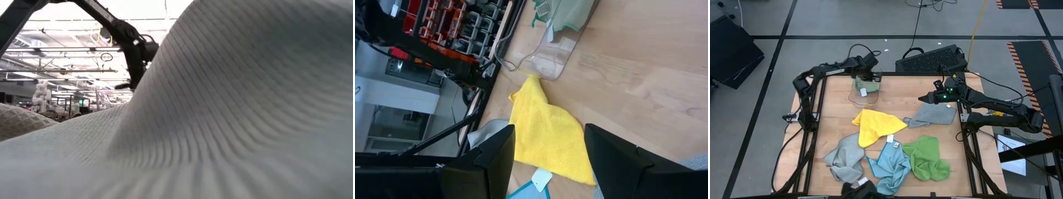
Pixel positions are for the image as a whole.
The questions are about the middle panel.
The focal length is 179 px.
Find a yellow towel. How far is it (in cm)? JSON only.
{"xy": [547, 133], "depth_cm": 35.8}
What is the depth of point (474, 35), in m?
2.070
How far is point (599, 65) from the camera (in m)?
0.317
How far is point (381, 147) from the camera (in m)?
5.041
